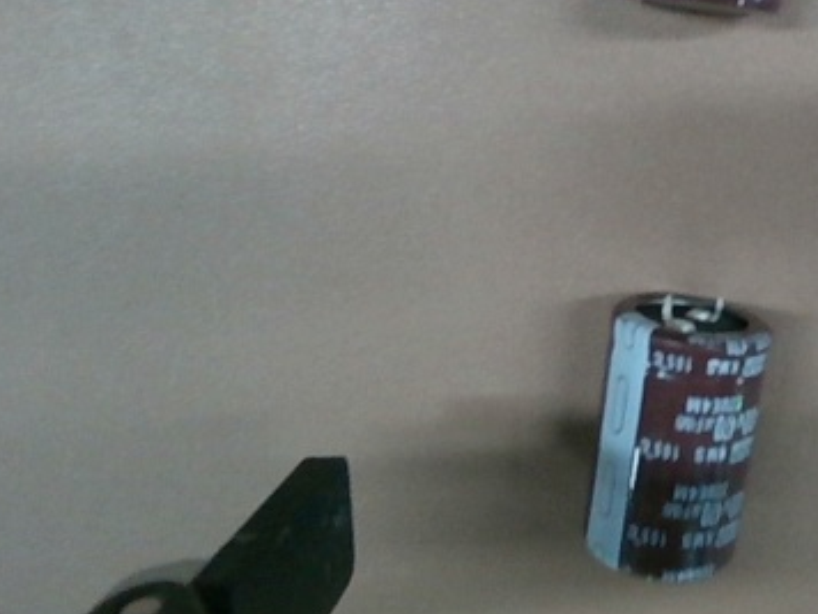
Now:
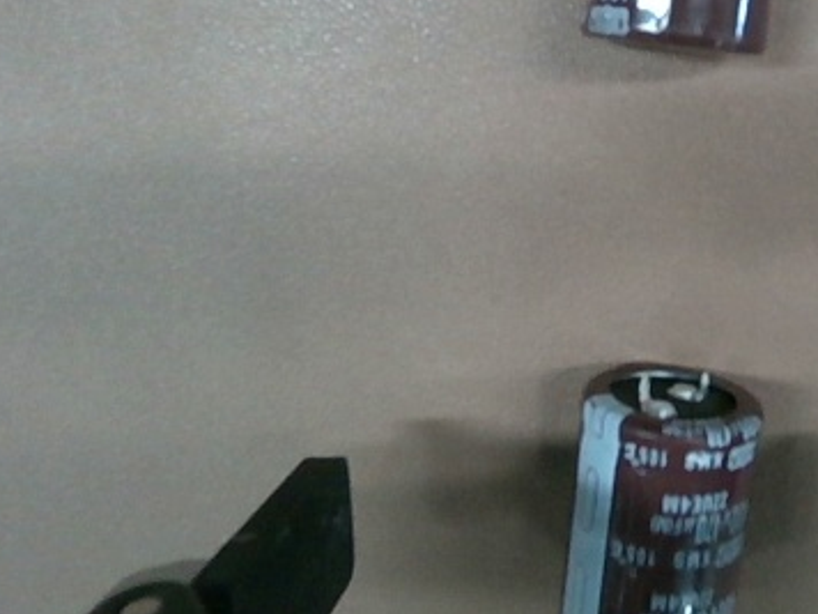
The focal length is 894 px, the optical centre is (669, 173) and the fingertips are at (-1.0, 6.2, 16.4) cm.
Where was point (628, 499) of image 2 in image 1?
[655, 401]
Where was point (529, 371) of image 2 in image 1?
[557, 300]
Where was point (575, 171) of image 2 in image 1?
[604, 118]
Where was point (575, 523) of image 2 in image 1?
[605, 428]
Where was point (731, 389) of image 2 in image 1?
[743, 315]
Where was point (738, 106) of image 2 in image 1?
[750, 63]
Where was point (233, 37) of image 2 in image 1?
out of view
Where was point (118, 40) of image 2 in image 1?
out of view
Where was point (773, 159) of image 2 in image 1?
[780, 111]
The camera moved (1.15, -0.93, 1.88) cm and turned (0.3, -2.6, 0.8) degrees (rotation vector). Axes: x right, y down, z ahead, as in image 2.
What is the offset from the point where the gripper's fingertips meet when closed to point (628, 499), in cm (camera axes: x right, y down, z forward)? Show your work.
In image 1: (655, 401)
Lens distortion: small
Corrected for the turn = (655, 401) rotated by (-0.3, 2.6, -0.8) degrees = (699, 406)
Shift in y = 406 − 499 = -93 px
Pixels from centre = 406 − 173 = 233 px
Depth = (focal length × move down − pixels from centre × move ahead) / shift = (894 × (-0.93) − 233 × 1.88) / (-93) = (-831.42 − 438.04) / (-93) = -1269.46 / (-93) = 13.7 cm
Right of the camera = (x − centre x) × depth / focal length = (628 − 669) × 13.7 / 894 = -0.6 cm
Down from the camera = (y − centre y) × depth / focal length = (499 − 173) × 13.7 / 894 = 5.0 cm
Offset = (right, down, depth) − fingertips = (-0.6, 5.0, 13.7) − (-1.0, 6.2, 16.4) = (0.4, -1.2, -2.7) cm
If I closed now, would that point be between the fingertips? maybe
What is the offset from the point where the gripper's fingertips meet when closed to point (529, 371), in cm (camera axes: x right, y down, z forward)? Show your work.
In image 1: (557, 300)
Lens distortion: small
Corrected for the turn = (557, 300) rotated by (-0.3, 2.6, -0.8) degrees = (600, 305)
Shift in x = 600 − 529 = 71 px
Pixels from centre = 600 − 669 = -69 px
Depth = (focal length × move right − pixels from centre × move ahead) / shift = (894 × 1.15 − (-69) × 1.88) / 71 = (1028.1 − (-129.72)) / 71 = 1157.82 / 71 = 16.3 cm
Right of the camera = (x − centre x) × depth / focal length = (529 − 669) × 16.3 / 894 = -2.6 cm
Down from the camera = (y − centre y) × depth / focal length = (371 − 173) × 16.3 / 894 = 3.6 cm
Offset = (right, down, depth) − fingertips = (-2.6, 3.6, 16.3) − (-1.0, 6.2, 16.4) = (-1.6, -2.6, -0.1) cm
If I closed now, would that point be between the fingertips? no
